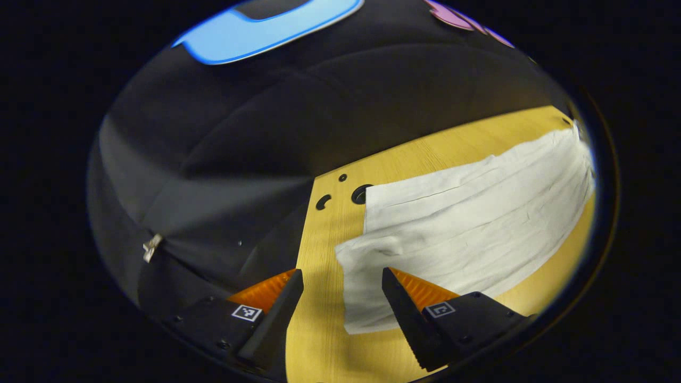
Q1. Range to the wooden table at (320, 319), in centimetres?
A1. about 18.2 cm

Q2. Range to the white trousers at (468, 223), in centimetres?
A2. about 17.3 cm

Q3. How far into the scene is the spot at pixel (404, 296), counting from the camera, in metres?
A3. about 0.093 m

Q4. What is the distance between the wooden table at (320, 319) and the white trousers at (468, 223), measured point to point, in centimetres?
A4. about 25.5 cm

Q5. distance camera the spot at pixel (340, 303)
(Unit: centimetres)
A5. about 19.4 cm

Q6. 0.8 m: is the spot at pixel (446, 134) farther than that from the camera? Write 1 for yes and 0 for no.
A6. 0

